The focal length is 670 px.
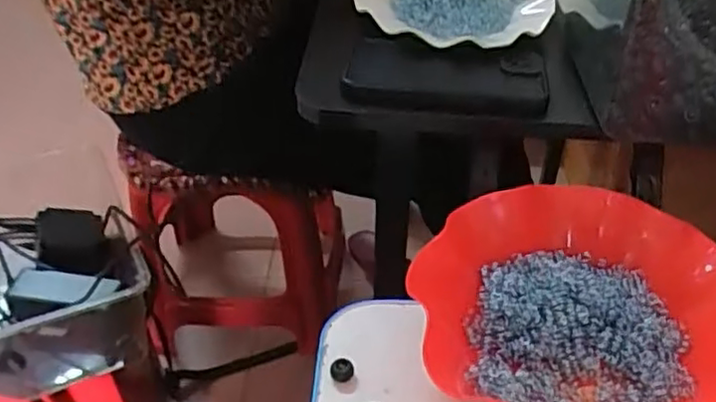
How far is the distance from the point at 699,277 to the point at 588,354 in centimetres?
10.2

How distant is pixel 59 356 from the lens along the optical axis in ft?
2.877

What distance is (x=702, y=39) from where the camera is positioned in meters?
0.520

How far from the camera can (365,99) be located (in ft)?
1.737

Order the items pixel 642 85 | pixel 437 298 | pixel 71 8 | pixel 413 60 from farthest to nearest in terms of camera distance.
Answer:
pixel 71 8 > pixel 413 60 > pixel 642 85 > pixel 437 298

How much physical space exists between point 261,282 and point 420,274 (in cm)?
110.1

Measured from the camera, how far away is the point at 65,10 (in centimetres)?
86.9

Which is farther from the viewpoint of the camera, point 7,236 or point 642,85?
point 7,236

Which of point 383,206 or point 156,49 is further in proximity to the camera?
point 383,206

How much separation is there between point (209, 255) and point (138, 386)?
0.391 metres

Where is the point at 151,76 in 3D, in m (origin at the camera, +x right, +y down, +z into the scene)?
(-0.255, -0.155, 0.884)

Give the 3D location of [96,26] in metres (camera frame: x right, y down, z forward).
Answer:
(-0.311, -0.209, 0.860)

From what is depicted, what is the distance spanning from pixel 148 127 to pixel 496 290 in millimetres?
653

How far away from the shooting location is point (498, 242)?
0.515m

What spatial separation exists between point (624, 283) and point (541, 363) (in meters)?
0.093

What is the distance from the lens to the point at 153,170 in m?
1.014

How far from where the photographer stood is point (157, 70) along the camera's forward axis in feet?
2.896

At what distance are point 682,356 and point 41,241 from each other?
0.800m

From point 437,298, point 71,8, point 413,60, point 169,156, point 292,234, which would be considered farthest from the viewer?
point 292,234

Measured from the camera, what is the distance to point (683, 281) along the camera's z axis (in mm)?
469

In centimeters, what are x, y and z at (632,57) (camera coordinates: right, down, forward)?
(20.7, -10.8, 49.1)

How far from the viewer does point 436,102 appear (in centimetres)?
52.9

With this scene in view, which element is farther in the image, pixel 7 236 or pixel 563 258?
pixel 7 236
